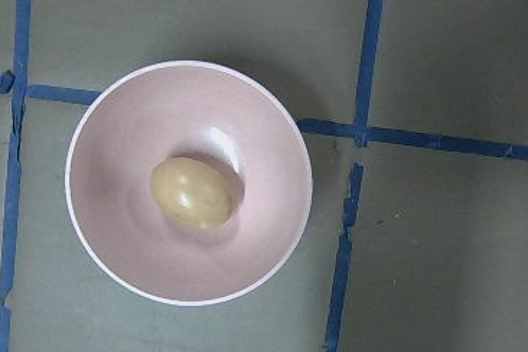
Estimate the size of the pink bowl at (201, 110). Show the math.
Actual size ≈ 14.8 cm
Opposite edges: (65, 183), (310, 183)
Size in the image = 310 − 65 = 245 px
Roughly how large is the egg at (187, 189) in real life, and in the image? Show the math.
Actual size ≈ 5.8 cm
Opposite edges: (152, 172), (231, 211)
Size in the image = √((231 − 152)² + (211 − 172)²) = 88 px
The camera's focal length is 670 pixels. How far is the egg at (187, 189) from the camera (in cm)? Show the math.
Depth = focal length × actual size ÷ size in the image = 670 × 5.8 ÷ 88 = 44.2 cm
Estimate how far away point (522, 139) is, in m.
0.47
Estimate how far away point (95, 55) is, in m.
0.46
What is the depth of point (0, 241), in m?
0.48
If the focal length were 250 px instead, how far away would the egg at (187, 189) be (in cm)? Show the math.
Depth = focal length × actual size ÷ size in the image = 250 × 5.8 ÷ 88 = 16.5 cm
